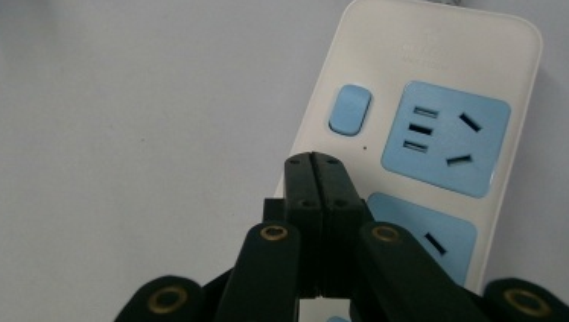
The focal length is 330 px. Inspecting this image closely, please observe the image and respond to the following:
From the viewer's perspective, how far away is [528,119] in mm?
135

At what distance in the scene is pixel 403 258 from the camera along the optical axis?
6.2cm

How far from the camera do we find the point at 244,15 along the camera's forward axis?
0.174 metres

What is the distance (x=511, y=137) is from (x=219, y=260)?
12.1 centimetres

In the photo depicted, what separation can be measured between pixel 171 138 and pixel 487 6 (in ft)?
0.526

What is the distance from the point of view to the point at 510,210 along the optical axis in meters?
0.129

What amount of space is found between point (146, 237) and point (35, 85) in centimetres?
12.5

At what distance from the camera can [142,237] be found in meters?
0.158

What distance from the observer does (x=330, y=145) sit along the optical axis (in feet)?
0.390

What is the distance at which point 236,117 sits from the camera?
0.161 m

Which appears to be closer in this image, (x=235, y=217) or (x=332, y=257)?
(x=332, y=257)

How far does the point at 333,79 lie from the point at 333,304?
7.8 cm

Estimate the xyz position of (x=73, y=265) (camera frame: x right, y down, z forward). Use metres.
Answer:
(-0.105, 0.052, 0.162)

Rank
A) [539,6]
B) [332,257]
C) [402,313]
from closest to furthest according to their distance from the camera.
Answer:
[402,313] < [332,257] < [539,6]

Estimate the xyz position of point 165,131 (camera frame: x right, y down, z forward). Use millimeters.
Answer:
(-61, -15, 168)

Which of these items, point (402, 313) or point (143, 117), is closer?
point (402, 313)

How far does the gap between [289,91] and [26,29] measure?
0.608ft

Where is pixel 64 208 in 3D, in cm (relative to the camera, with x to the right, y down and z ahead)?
(-11.6, 2.5, 17.1)

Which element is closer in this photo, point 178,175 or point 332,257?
point 332,257

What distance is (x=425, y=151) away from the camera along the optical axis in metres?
0.112

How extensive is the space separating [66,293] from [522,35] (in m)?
0.223

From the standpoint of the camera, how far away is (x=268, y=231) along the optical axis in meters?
0.069

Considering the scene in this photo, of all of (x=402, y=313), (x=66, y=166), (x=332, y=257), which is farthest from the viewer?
(x=66, y=166)
